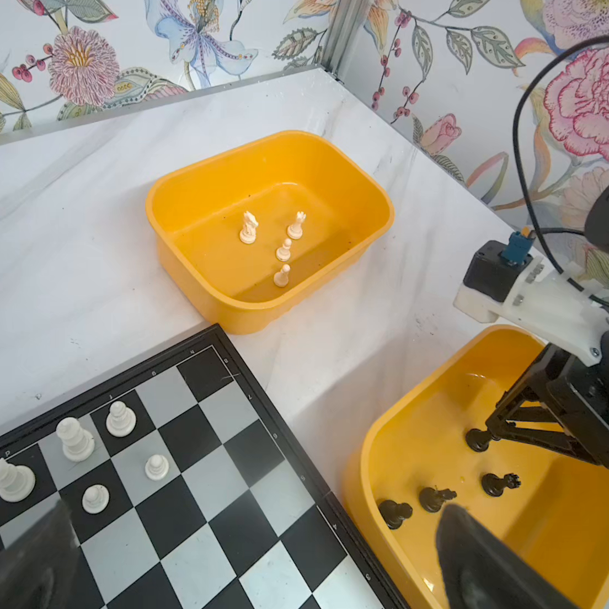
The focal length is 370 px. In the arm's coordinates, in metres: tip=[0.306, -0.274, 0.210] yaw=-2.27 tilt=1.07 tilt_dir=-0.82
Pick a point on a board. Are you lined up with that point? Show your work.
Board: pixel (191, 540)
Going straight down, the gripper lands at: (196, 564)
Error right in the image ≈ -0.004 m
Error up in the image ≈ 0.012 m
Image right, in the arm's axes = (cos(yaw), sin(yaw)) = (cos(-2.27), sin(-2.27)) = (-0.644, -0.765)
Image up, in the arm's axes = (-sin(yaw), cos(yaw)) = (0.765, -0.644)
Move = error right · image right + error up · image up = -0.004 · (-0.644, -0.765) + 0.012 · (0.765, -0.644) = (0.012, -0.005) m
New position = tip + move = (0.306, -0.274) + (0.012, -0.005) = (0.318, -0.279) m
Distance to move = √(0.012² + (-0.005)²) = 0.013 m
Lined up (within 0.02 m)? 0.013 < 0.02, so yes
